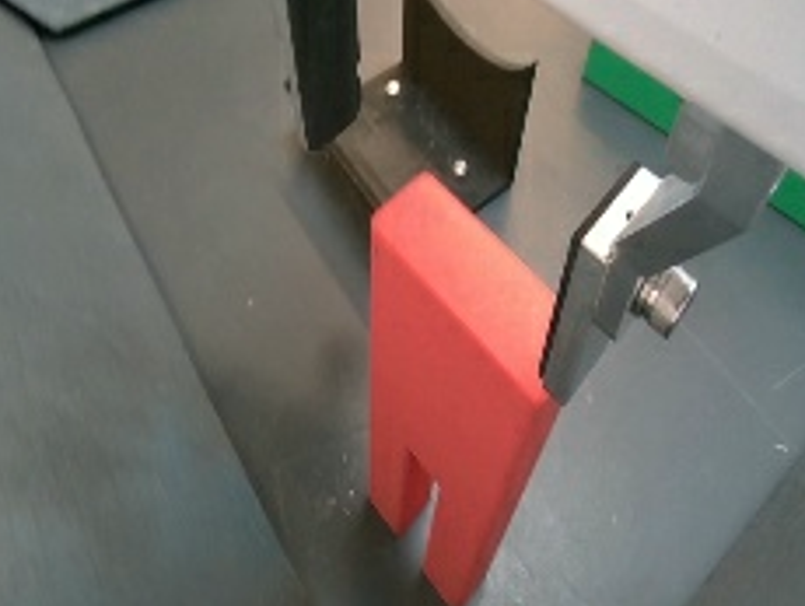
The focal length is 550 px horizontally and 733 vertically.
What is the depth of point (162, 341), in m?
0.292
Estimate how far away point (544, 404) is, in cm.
14.1
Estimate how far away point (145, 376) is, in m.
0.268
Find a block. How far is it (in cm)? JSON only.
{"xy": [460, 324], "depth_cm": 15.1}
